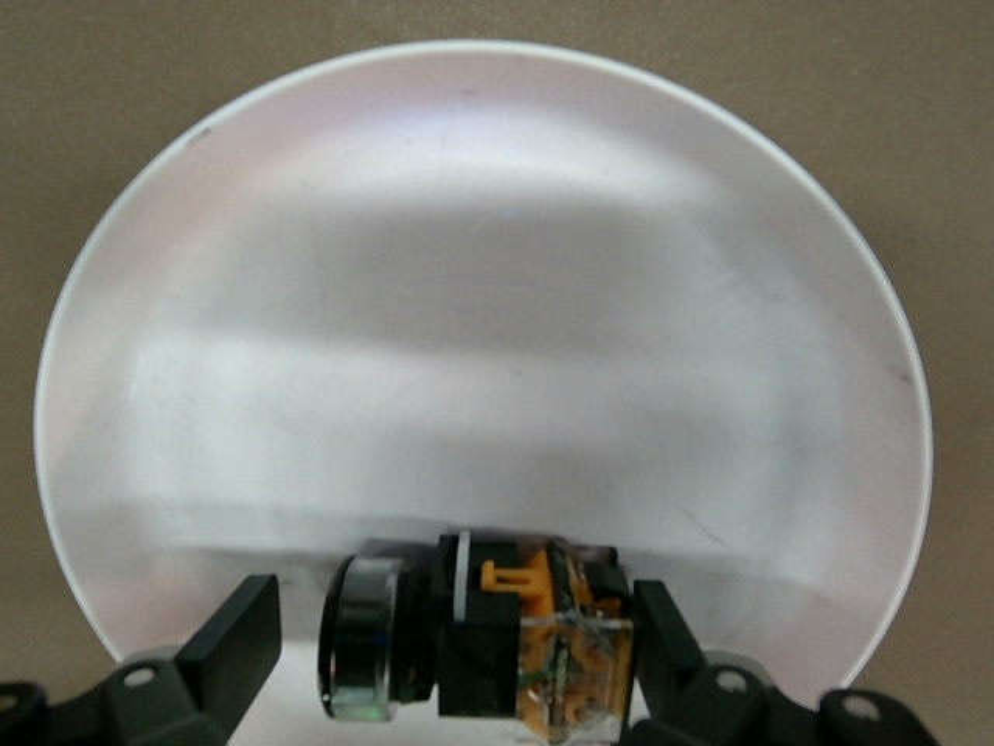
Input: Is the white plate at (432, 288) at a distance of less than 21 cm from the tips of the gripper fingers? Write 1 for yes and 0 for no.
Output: 1
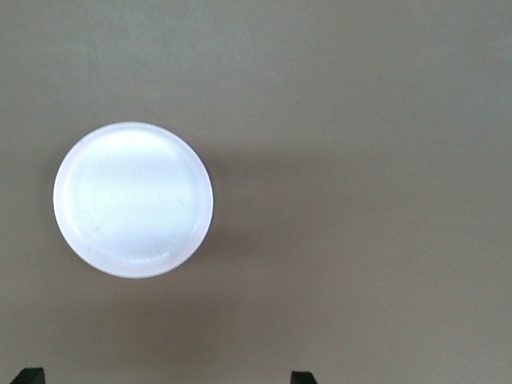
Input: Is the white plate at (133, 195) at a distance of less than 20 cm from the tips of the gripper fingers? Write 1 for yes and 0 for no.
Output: 0
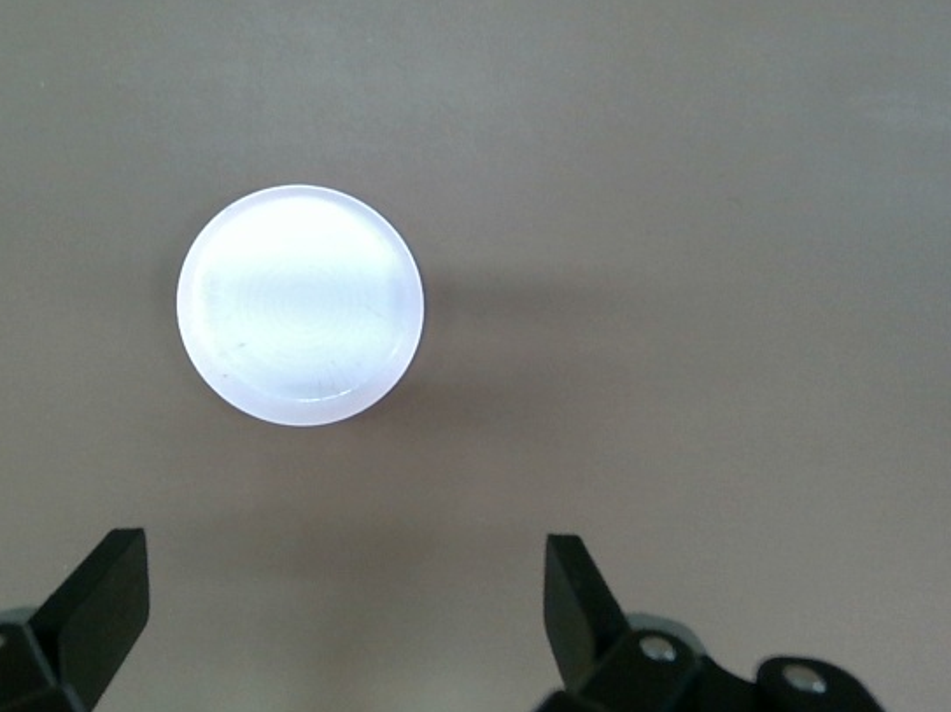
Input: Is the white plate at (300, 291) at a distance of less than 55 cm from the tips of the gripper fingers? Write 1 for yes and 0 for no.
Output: 1
